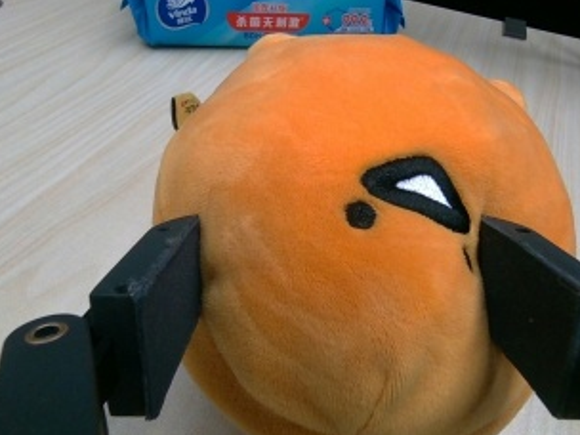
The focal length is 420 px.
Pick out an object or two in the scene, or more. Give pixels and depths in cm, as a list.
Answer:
- blue pack (268, 10): 30.0 cm

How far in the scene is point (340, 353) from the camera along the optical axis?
0.07 meters

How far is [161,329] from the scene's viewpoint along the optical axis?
6.9 cm

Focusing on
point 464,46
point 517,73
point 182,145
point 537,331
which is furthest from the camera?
point 464,46

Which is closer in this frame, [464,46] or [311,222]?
[311,222]

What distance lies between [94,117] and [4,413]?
0.24 metres

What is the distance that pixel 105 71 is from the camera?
0.949ft

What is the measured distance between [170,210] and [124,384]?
40 millimetres

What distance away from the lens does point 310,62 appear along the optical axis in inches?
3.75

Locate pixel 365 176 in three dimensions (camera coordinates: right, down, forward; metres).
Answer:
(0.015, -0.008, 0.080)

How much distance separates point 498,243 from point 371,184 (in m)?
0.03

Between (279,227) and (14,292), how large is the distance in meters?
0.14

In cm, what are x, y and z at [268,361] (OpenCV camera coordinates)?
(-0.4, 2.6, 7.6)

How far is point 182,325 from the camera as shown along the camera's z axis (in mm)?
78

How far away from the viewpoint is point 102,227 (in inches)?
7.57

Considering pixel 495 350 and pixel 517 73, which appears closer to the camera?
pixel 495 350

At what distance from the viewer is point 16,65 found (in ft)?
0.94

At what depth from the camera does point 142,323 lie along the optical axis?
0.205ft
